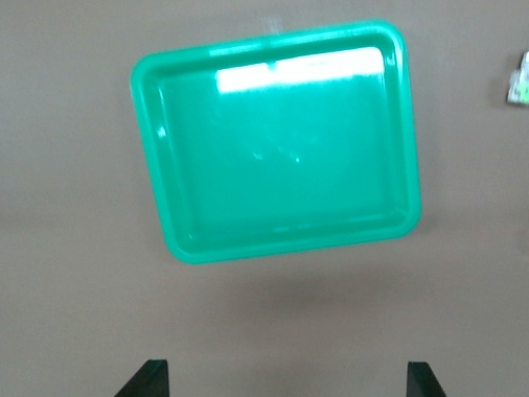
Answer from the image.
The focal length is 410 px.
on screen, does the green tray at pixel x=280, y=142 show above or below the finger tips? Above.
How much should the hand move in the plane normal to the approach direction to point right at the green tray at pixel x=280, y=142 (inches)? 1.4 in to the left, 5.0 in up.
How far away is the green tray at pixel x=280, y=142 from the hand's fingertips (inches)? 15.5 in.
